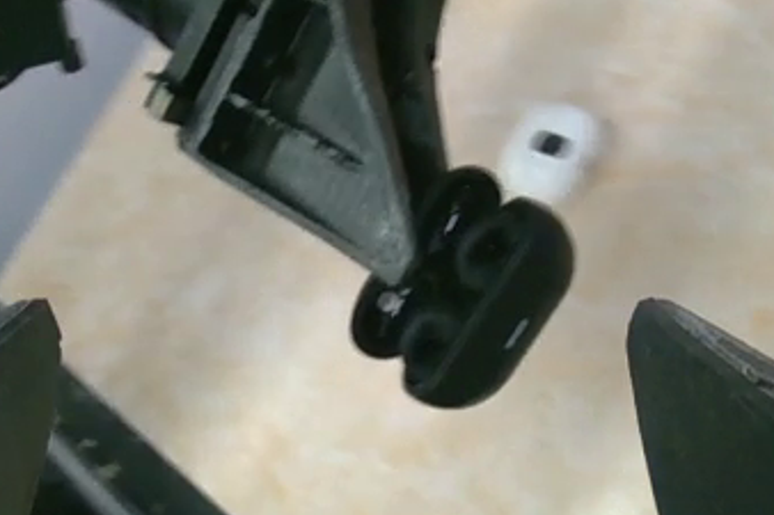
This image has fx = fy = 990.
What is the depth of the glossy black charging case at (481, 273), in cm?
28.4
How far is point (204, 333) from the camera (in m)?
0.623
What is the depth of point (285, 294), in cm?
59.6
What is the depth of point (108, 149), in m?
0.800
